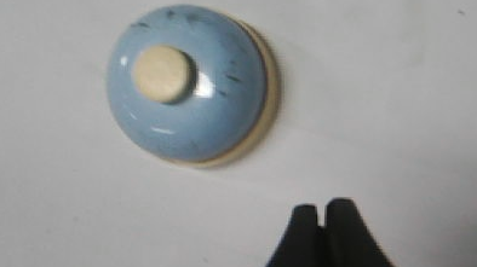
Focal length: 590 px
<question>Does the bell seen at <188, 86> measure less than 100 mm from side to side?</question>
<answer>Yes.</answer>
